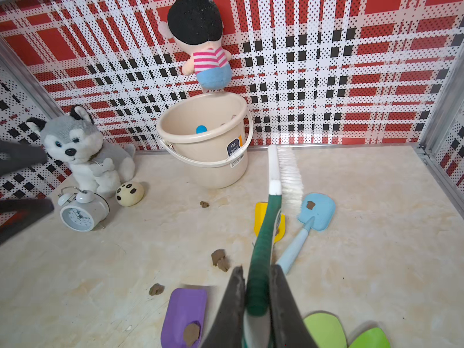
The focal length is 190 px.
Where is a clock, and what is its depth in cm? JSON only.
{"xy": [80, 213], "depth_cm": 45.8}
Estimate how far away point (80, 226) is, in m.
0.468
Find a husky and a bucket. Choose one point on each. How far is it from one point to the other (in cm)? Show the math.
Husky: pixel (80, 150), depth ≈ 47.2 cm
Bucket: pixel (216, 172), depth ≈ 47.0 cm
Difference across the image ≈ 33.7 cm
Depth difference = 47.2 - 47.0 = 0.2 cm
Total distance = √(difference across the image² + depth difference²) = √(33.7² + 0.2²) = 33.7 cm
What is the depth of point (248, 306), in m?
0.076
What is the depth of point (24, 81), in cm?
59.1
